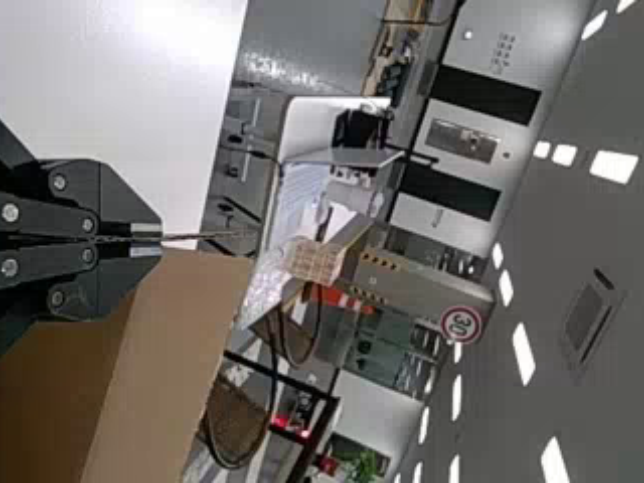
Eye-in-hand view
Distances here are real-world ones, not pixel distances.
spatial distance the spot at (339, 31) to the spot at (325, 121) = 8 ft.
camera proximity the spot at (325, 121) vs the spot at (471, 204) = The spot at (325, 121).
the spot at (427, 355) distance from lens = 37 ft.
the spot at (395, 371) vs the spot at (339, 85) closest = The spot at (339, 85).
